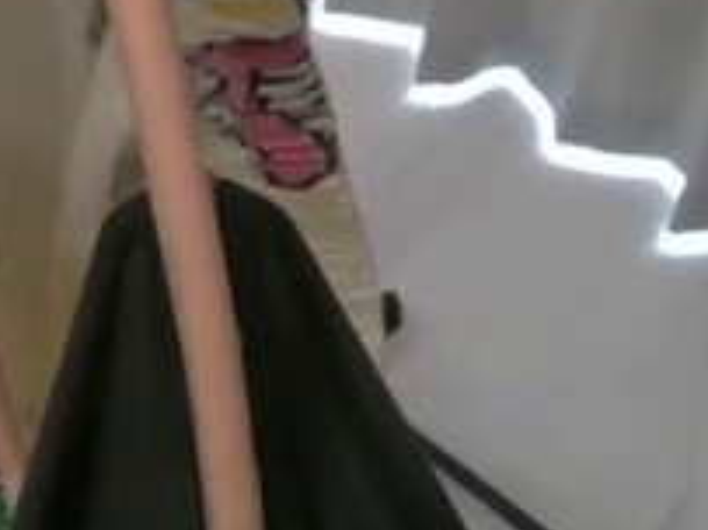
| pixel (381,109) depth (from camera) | 159.0 cm |
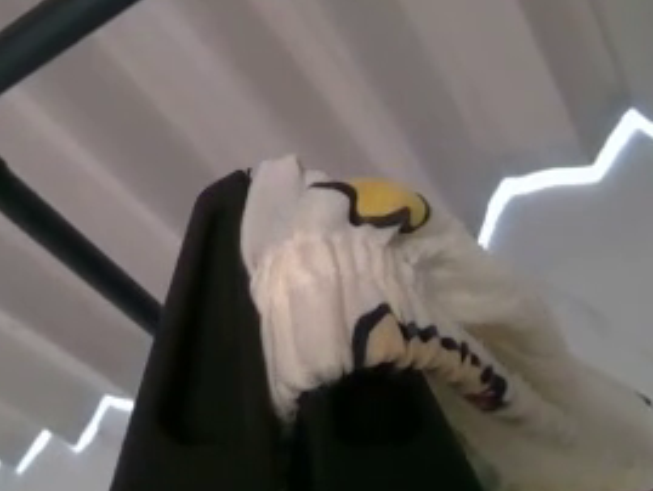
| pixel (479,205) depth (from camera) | 144.8 cm |
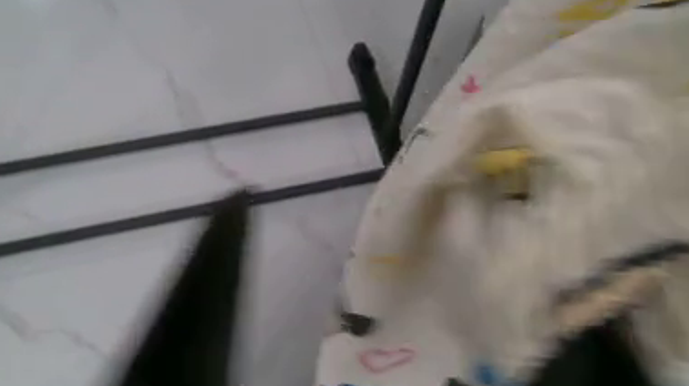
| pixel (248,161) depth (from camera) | 99.6 cm |
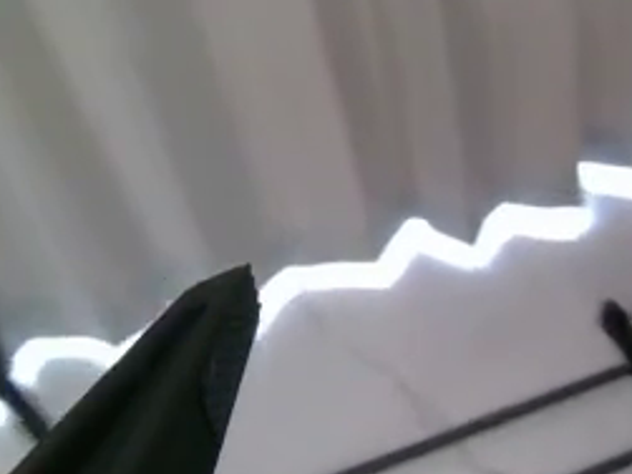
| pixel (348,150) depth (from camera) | 143.2 cm |
